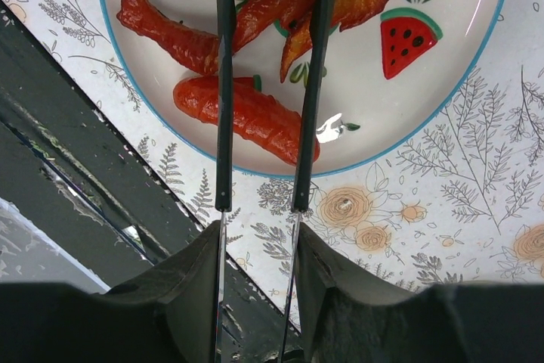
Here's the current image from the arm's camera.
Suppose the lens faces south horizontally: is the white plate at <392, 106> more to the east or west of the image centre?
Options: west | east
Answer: west
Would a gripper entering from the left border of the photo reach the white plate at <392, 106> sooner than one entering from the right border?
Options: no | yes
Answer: no
